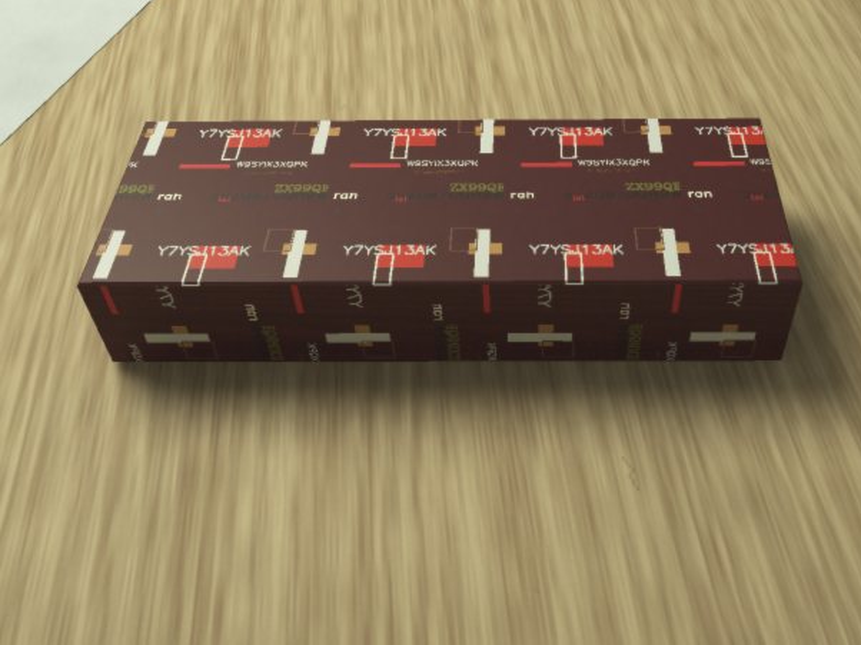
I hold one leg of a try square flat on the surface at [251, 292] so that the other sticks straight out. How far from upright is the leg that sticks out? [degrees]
89
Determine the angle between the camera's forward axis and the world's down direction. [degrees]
41
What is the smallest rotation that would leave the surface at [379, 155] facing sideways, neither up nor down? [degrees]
90
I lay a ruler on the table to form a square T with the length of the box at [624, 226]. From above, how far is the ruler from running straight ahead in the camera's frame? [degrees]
4
